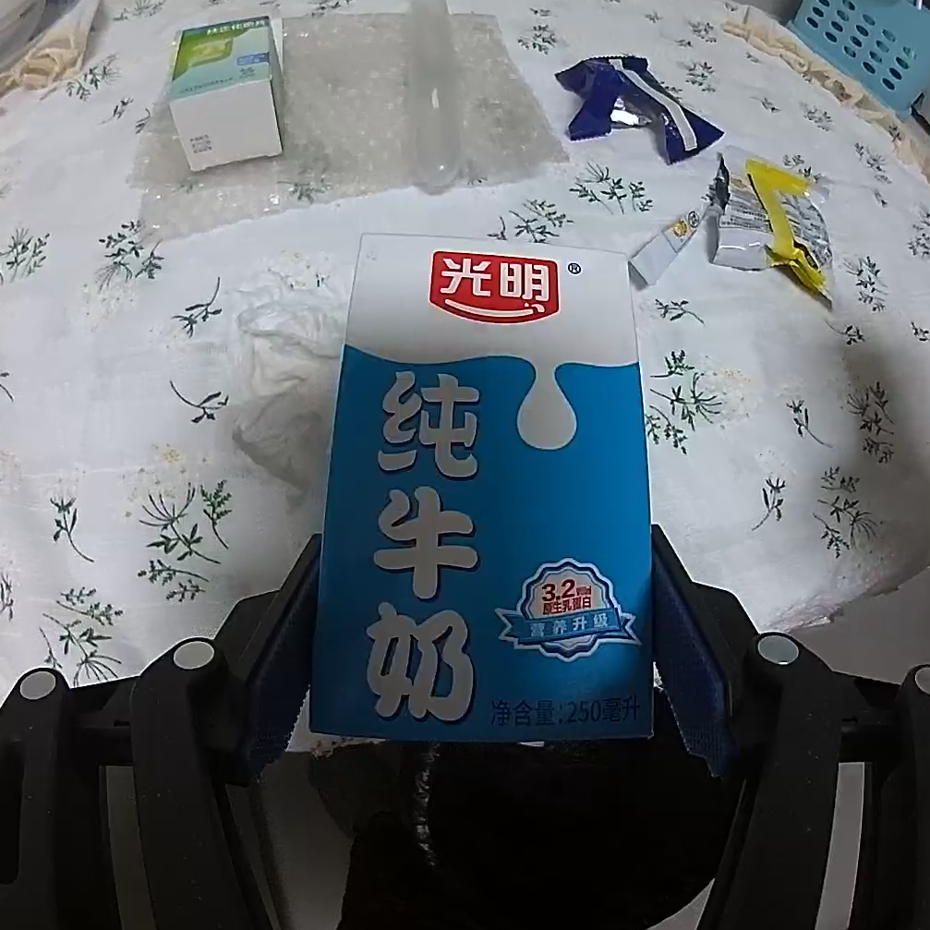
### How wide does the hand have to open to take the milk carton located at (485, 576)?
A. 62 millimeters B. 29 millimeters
A

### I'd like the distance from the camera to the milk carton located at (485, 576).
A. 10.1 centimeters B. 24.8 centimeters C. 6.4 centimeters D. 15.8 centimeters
A

